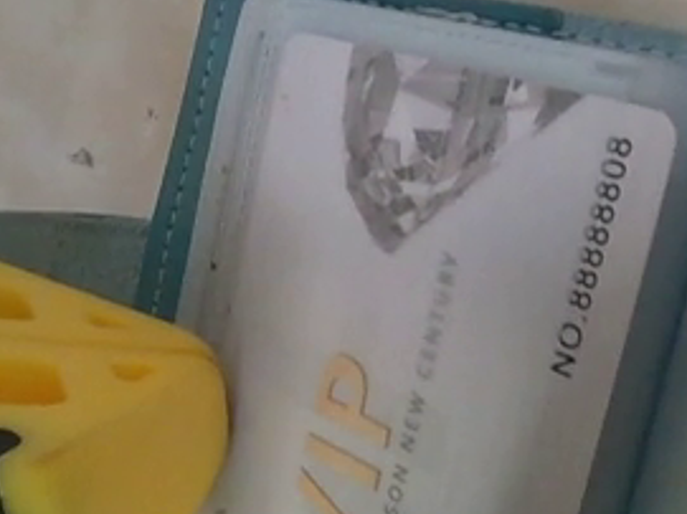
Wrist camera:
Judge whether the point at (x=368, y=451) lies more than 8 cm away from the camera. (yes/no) yes
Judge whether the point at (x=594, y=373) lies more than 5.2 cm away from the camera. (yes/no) yes
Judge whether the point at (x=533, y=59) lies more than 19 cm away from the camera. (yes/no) no
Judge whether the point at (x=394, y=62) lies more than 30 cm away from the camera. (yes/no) no
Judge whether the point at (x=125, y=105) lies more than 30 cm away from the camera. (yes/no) no
